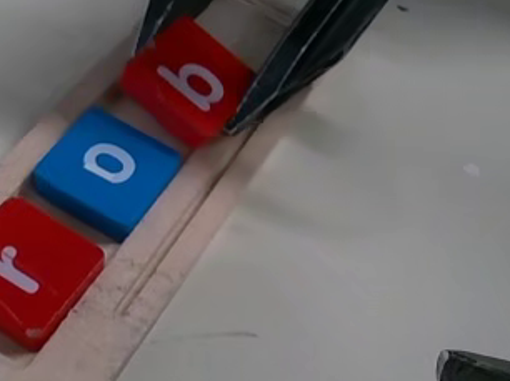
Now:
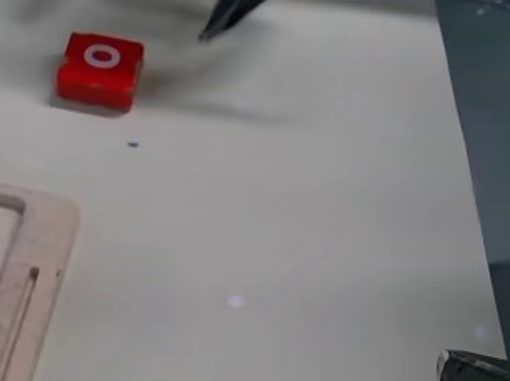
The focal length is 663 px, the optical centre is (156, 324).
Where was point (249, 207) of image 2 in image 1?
[507, 95]
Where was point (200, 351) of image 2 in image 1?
[427, 200]
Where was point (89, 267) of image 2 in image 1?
[338, 94]
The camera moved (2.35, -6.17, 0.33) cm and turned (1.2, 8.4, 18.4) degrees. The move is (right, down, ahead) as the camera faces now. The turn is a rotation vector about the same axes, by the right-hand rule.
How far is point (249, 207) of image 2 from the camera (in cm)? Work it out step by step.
Same point in image 1: (507, 95)
Lens distortion: too large to triangulate
Estimated depth ≈ 23.9 cm
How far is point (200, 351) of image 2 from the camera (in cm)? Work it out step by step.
Same point in image 1: (427, 200)
Lens distortion: small
With the camera's turn undone = (427, 200) rotated by (-1.2, -8.4, -18.4) degrees = (272, 159)
Parallax in y = 159 − 351 = -192 px
Pixels from centre = 159 − 324 = -165 px
Depth = (focal length × move down − pixels from centre × move ahead) / parallax = (663 × (-6.17) − (-165) × 0.33) / (-192) = (-4090.71 − (-54.45)) / (-192) = -4036.26 / (-192) = 21.0 cm
